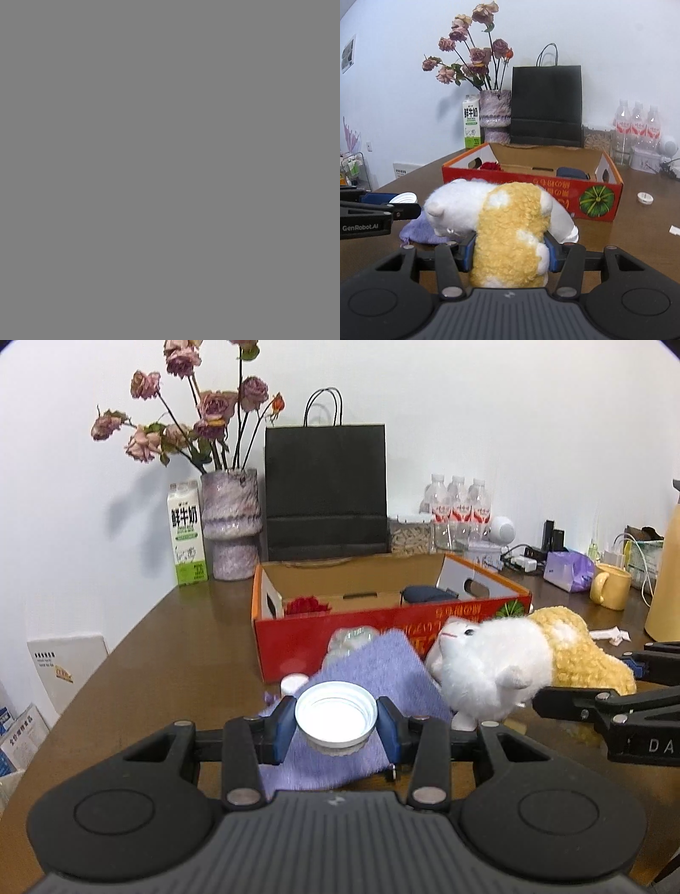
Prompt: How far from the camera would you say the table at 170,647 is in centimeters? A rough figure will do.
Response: 39 cm.

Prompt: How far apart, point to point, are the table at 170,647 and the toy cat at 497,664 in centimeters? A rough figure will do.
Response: 40 cm.

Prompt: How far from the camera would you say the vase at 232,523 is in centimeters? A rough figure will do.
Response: 60 cm.

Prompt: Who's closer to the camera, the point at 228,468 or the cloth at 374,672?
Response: The cloth at 374,672.

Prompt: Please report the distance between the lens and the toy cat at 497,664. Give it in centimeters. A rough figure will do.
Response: 14 cm.

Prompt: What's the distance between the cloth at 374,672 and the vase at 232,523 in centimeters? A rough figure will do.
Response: 50 cm.

